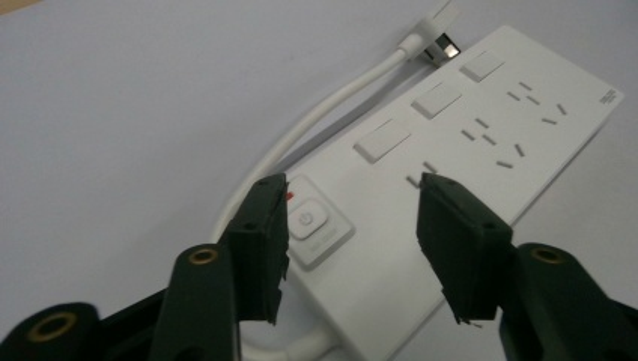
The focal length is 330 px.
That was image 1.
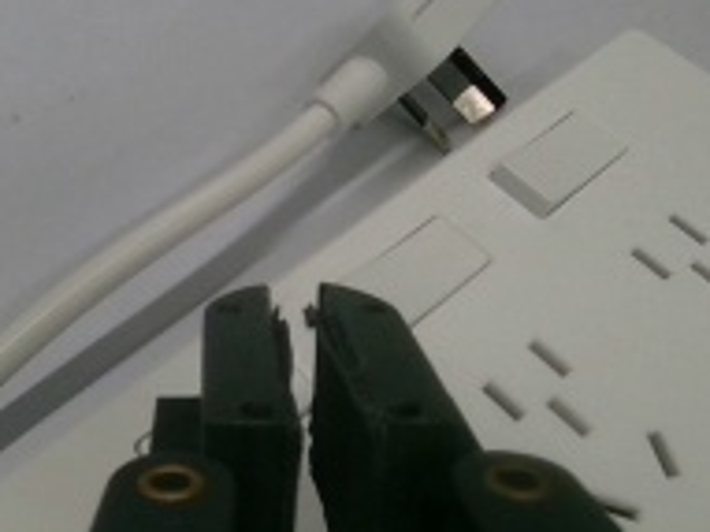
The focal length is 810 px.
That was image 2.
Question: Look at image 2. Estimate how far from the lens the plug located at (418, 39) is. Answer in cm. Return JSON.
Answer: {"estimate_cm": 18.0}

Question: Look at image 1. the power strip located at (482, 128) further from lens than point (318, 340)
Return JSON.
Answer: {"estimate": true}

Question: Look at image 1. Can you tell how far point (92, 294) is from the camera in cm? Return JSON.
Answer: {"estimate_cm": 15.1}

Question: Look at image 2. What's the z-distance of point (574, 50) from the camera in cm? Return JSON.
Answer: {"estimate_cm": 23.5}

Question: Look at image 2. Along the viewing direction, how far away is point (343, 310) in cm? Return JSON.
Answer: {"estimate_cm": 10.1}

